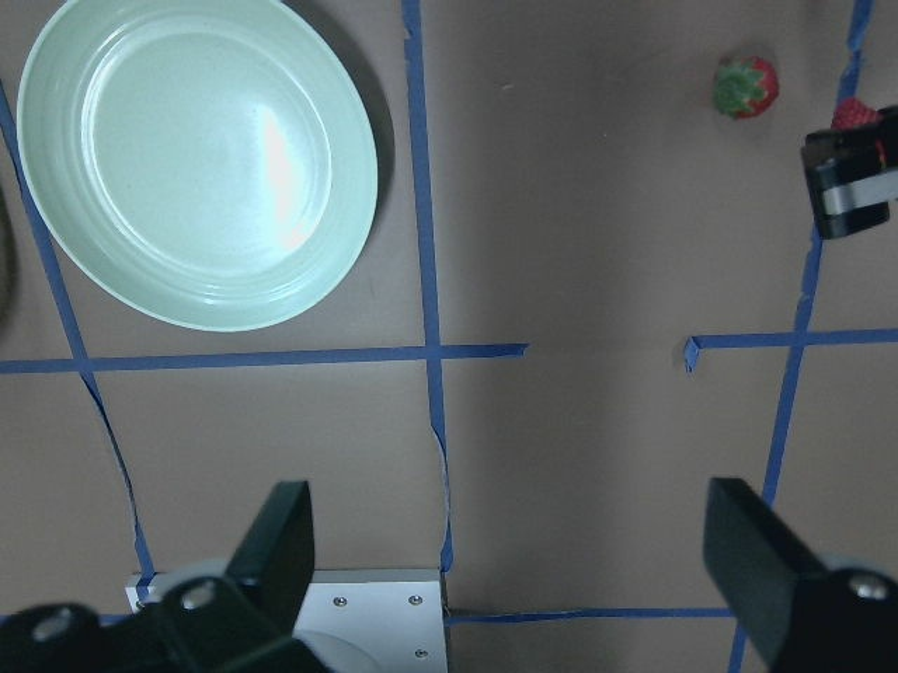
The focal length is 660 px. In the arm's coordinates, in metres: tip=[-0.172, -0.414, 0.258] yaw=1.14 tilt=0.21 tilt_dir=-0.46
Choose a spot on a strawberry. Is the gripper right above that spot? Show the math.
Strawberry: pixel (747, 84)
Spot straight below the gripper: (490, 224)
Offset right in the picture ≈ 0.131 m
Offset up in the picture ≈ 0.078 m
Picture right, in the arm's axes = (cos(yaw), sin(yaw)) = (cos(1.14), sin(1.14)) = (0.418, 0.909)
Picture up, in the arm's axes = (-sin(yaw), cos(yaw)) = (-0.909, 0.418)
Move = offset right * picture right + offset up * picture up = 0.131 * (0.418, 0.909) + 0.078 * (-0.909, 0.418) = (-0.016, 0.152) m
New position = tip + move = (-0.172, -0.414) + (-0.016, 0.152) = (-0.188, -0.262) m
Distance to move = sqrt((-0.016)^2 + 0.152^2) = 0.153 m
Lined up (within 0.02 m)? 0.153 >= 0.02, so no
